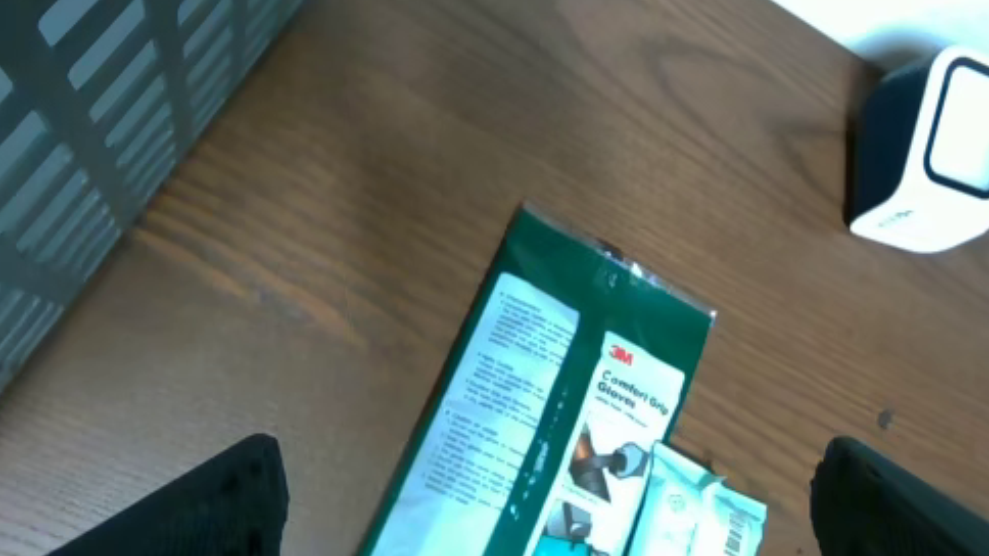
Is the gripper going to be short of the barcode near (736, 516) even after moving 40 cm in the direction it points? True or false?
False
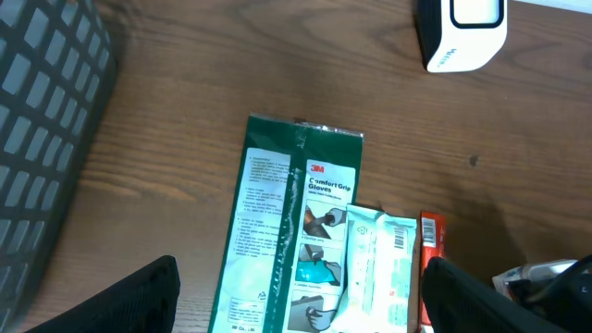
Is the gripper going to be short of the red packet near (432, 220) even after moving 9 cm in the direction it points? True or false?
True
